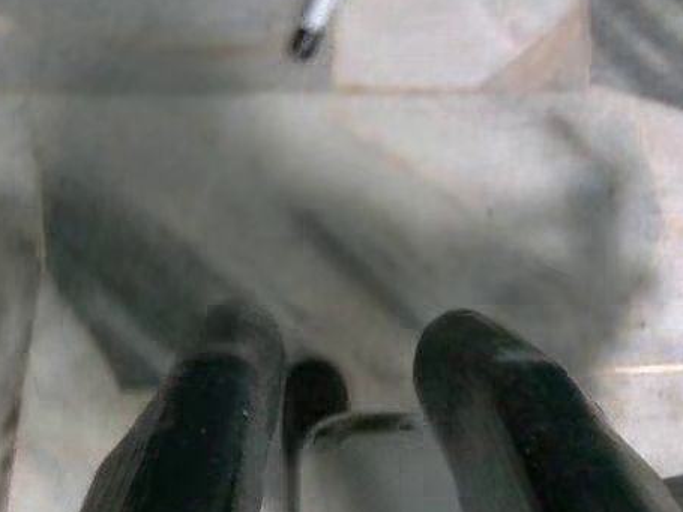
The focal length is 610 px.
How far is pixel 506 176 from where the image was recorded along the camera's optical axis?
27.30 inches

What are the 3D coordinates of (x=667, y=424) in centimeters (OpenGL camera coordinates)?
(35.9, -18.6, -68.6)

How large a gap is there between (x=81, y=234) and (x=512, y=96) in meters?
0.50

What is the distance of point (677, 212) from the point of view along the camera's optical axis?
720mm

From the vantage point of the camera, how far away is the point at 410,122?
0.68m

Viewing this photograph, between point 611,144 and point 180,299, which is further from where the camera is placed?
point 611,144

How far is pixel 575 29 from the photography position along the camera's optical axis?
728 millimetres

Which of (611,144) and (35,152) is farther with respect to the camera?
(611,144)

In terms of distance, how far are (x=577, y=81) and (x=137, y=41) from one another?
1.621 feet

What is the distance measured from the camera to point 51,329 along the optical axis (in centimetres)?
61.0

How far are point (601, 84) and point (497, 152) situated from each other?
15.1 cm

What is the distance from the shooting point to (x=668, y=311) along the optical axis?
703mm

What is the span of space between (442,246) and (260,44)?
296 millimetres

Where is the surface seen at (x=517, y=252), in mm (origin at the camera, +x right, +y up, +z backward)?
(192, 3, -685)

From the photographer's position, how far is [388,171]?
0.67 m

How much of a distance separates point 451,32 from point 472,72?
0.169 feet

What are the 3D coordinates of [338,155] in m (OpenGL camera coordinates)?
(-0.004, 0.108, -0.667)

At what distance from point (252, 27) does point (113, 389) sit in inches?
16.32

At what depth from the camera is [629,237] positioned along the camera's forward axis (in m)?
0.71

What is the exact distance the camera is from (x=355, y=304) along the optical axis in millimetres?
654
